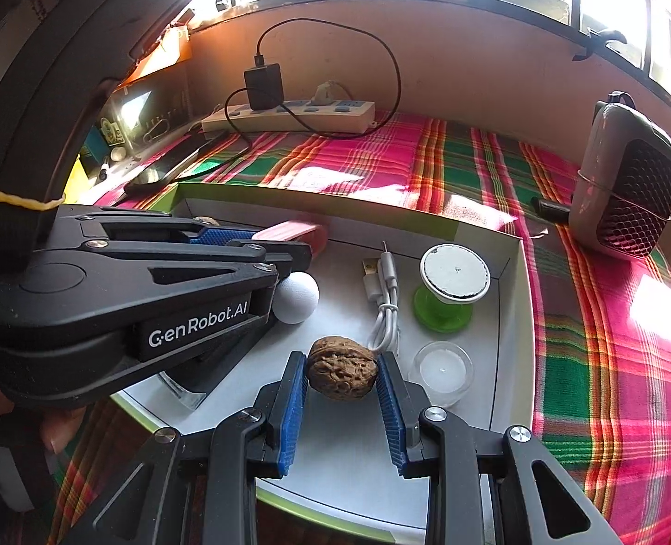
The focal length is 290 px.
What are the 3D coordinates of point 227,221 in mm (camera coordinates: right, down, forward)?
(-82, -40, 206)

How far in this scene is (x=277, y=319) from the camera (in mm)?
144

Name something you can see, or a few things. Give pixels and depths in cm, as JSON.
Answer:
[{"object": "shallow white cardboard tray", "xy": [507, 302], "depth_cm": 13.3}, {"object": "wrinkled brown walnut", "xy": [341, 366], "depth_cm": 10.4}]

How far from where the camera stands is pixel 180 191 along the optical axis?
19.6 centimetres

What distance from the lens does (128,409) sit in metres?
0.083

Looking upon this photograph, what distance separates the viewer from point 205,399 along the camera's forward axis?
119 mm

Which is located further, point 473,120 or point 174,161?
point 473,120

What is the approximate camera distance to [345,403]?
0.117m

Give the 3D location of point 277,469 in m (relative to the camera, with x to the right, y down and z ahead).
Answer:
(-0.016, 0.052, 0.061)

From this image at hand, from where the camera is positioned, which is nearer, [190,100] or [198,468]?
[198,468]

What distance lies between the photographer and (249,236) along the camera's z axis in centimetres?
14.7

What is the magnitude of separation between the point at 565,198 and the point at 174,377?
373mm

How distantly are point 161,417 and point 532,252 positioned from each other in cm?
26.0

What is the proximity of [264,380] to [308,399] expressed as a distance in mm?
23

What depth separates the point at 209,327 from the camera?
79 mm

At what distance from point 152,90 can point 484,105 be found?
557mm

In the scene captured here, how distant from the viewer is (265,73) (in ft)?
1.022
